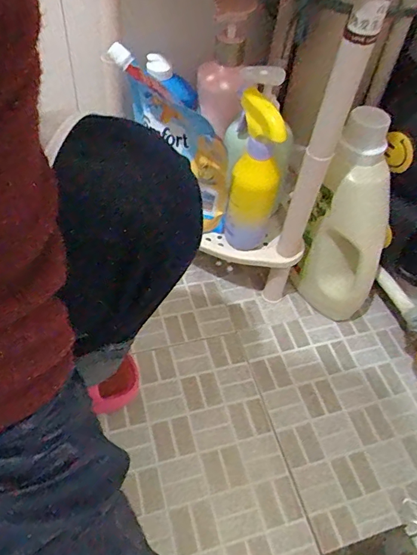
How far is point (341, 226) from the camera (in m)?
0.524
